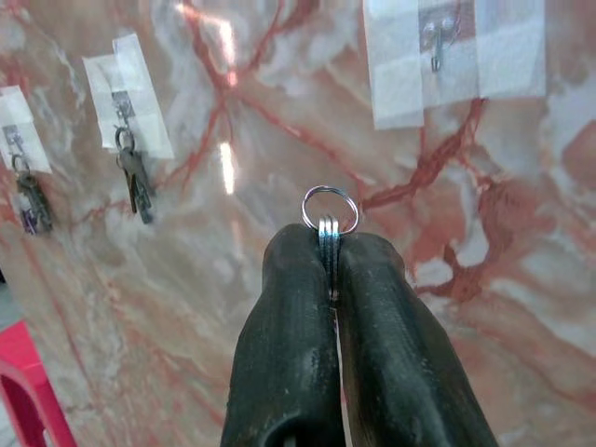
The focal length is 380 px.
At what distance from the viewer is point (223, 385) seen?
0.47 meters

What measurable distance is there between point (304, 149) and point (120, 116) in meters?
0.21

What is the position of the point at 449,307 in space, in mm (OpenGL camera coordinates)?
(117, -67, -296)

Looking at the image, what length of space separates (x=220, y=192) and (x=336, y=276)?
0.29 meters

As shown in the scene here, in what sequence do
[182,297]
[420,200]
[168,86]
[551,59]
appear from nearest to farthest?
[551,59] < [420,200] < [168,86] < [182,297]

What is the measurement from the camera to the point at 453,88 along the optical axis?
0.24m

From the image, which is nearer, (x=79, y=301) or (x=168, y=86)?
(x=168, y=86)

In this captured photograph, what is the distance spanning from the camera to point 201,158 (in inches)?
14.20

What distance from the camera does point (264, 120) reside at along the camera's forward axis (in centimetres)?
31.7

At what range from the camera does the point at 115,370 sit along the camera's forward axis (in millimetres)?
587

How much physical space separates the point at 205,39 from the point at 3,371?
3.178ft

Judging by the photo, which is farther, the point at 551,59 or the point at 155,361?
the point at 155,361

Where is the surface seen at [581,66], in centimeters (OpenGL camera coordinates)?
(15.8, 8.8, -21.1)

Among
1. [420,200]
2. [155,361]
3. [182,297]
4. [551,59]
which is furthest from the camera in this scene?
[155,361]

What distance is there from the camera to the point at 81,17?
0.37m

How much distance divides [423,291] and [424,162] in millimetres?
104

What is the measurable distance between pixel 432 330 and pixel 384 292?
0.01 m

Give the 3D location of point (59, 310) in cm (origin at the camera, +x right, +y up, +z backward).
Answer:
(-39.3, -14.3, -61.0)

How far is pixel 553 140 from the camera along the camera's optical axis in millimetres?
229

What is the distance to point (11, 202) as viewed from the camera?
1.831ft

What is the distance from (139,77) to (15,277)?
19.71 inches

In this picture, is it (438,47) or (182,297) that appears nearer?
(438,47)

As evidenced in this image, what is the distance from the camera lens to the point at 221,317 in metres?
0.42
